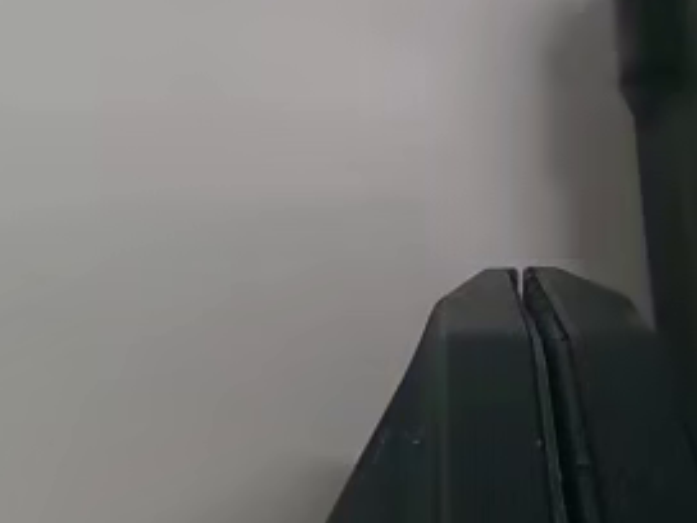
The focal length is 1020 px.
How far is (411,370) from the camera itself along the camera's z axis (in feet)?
0.247

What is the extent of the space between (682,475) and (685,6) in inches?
3.30

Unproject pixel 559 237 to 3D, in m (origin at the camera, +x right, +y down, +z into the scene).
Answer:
(0.029, -0.003, 0.137)

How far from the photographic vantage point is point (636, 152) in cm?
14.7

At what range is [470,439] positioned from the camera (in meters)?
0.065

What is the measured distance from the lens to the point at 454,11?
157 mm

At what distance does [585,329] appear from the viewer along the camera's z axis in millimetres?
76

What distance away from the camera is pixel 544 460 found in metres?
0.063

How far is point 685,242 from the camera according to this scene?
118 mm

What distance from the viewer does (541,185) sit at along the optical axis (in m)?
0.141

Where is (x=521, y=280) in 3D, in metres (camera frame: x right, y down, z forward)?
(0.016, 0.002, 0.091)

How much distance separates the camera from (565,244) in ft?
0.448

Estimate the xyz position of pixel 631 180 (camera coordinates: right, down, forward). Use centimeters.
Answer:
(4.1, -1.2, 14.4)
